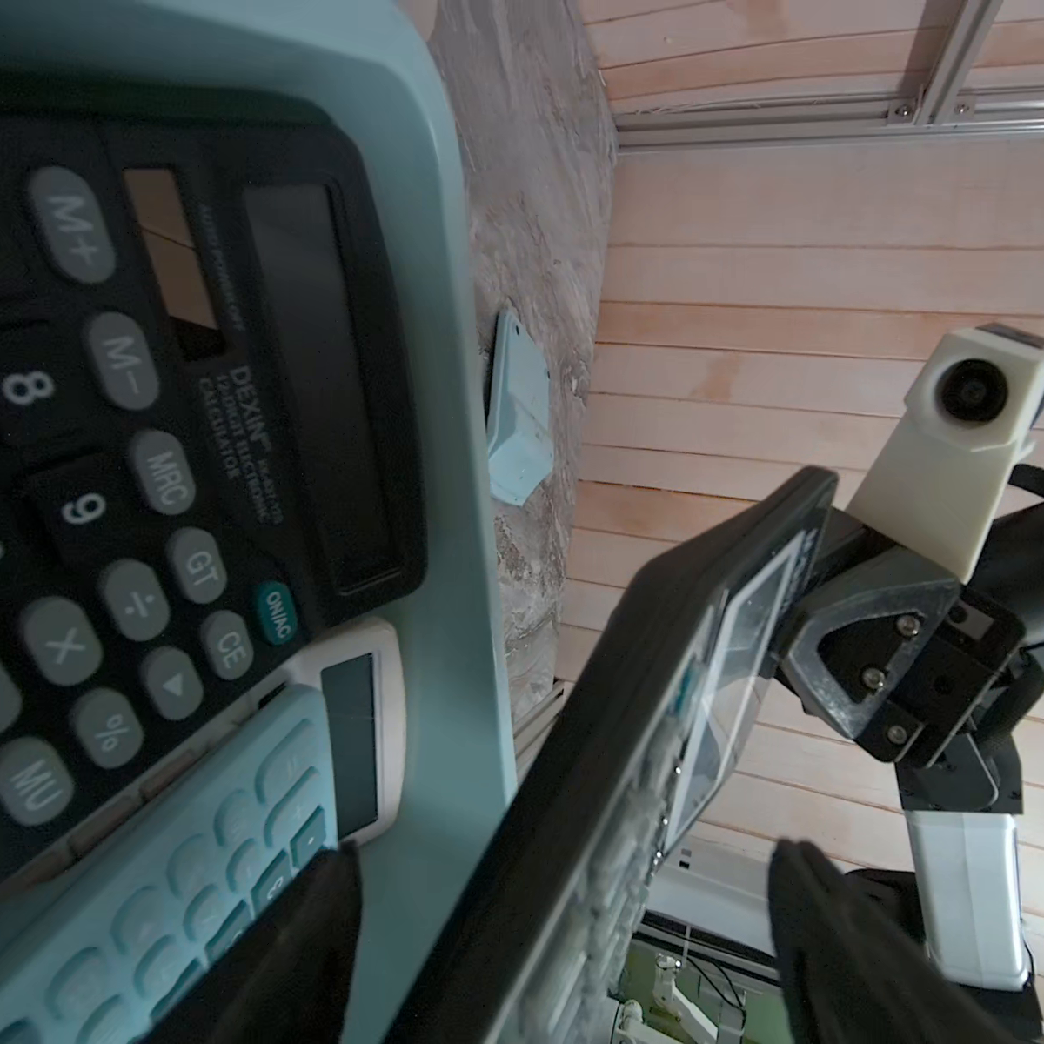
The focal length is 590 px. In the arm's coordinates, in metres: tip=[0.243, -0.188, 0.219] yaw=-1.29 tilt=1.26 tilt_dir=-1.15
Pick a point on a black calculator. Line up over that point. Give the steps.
Black calculator: pixel (16, 406)
Where the gripper would land: (136, 743)
Error right in the image ≈ -0.005 m
Error up in the image ≈ 0.067 m
Image right, in the arm's axes = (cos(yaw), sin(yaw)) = (cos(-1.29), sin(-1.29)) = (0.277, -0.961)
Image up, in the arm's axes = (-sin(yaw), cos(yaw)) = (0.961, 0.277)
Move = error right · image right + error up · image up = -0.005 · (0.277, -0.961) + 0.067 · (0.961, 0.277) = (0.063, 0.023) m
Goal = tip + move = (0.243, -0.188) + (0.063, 0.023) = (0.306, -0.165) m
Length of the move = √(0.063² + 0.023²) = 0.067 m
Lined up before moving (within 0.02 m)? 0.067 ≥ 0.02, so no
